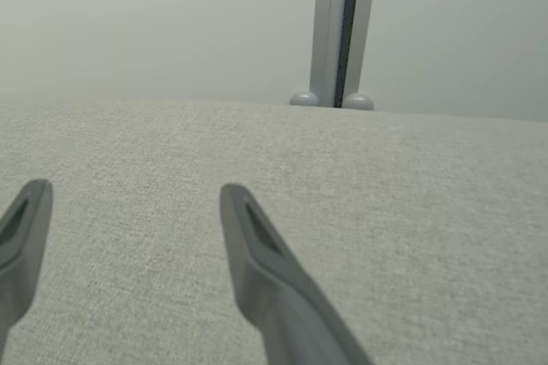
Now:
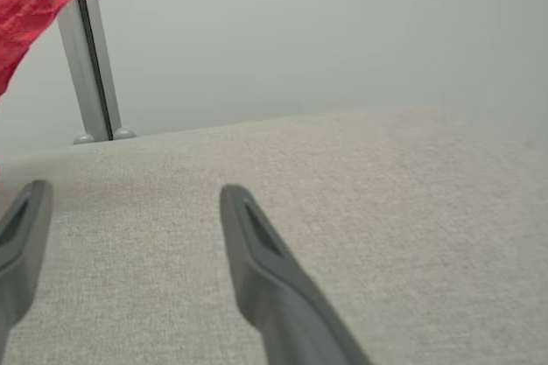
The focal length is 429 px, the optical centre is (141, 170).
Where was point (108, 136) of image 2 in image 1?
[335, 100]
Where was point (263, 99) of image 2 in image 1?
out of view
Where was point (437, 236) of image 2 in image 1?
out of view
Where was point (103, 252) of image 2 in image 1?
[469, 299]
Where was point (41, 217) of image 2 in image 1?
on the gripper
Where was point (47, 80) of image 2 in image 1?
[282, 20]
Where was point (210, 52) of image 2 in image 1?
[522, 13]
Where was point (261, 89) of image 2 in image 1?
out of view
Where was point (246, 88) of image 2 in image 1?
out of view
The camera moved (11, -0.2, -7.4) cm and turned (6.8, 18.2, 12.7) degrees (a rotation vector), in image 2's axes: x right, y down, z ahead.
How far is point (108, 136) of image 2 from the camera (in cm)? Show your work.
Match in image 1: (335, 100)
Lens distortion: small
With the camera's turn undone = (335, 100) rotated by (-6.8, -18.2, -12.7) degrees = (174, 132)
Disparity in x = 174 - 108 = 66 px
Pixels from centre = 174 - 141 = 33 px
Depth = (focal length · move right - pixels from centre · move ahead) / disparity = (429 · 11 - 33 · (-7.4)) / 66 = (4719 - (-244.2)) / 66 = 4963.2 / 66 = 75.2 cm
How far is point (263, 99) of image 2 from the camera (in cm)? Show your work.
Match in image 1: out of view, so can't triangulate
Depth ≈ 69.4 cm
